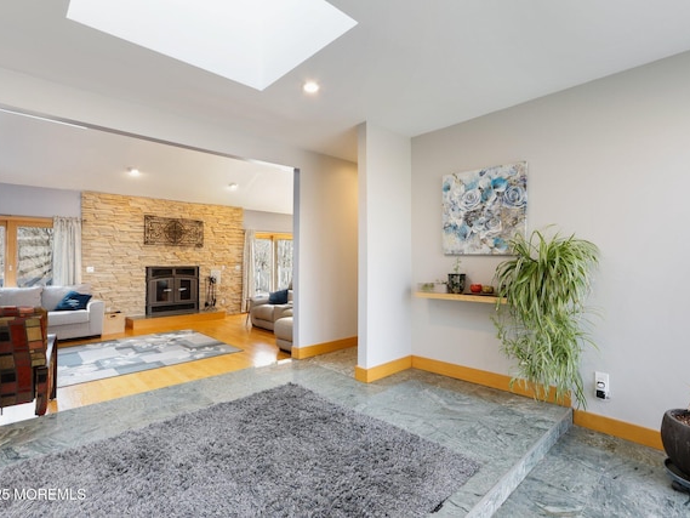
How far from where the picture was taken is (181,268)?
24.6ft

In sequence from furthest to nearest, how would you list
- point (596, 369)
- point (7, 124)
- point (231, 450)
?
point (7, 124) → point (596, 369) → point (231, 450)

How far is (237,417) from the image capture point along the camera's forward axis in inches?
101

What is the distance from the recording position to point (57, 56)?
7.67ft

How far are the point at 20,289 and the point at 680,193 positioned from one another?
8147 millimetres

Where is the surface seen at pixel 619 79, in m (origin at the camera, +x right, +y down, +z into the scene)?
(1.98, -1.30, 2.46)

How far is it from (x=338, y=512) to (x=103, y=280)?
677 centimetres

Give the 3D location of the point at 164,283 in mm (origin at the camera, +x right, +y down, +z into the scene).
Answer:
(-3732, 502, 7276)

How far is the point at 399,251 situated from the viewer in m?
3.66

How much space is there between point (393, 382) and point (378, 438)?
110cm

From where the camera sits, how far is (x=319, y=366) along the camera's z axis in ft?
12.5

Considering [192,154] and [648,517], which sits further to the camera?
[192,154]

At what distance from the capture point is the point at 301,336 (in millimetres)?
4150

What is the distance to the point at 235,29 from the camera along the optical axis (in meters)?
2.60

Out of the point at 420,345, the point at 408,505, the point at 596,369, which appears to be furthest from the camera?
the point at 420,345

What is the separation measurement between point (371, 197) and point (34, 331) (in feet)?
9.46

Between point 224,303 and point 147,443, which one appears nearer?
point 147,443

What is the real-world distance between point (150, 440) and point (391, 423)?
1.58 meters

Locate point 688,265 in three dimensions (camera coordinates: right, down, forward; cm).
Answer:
(221, 4, 217)

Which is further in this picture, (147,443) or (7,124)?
(7,124)

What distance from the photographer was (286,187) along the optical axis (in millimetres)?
7626

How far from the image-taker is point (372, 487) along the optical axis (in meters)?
1.77

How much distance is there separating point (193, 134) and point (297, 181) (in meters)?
1.27
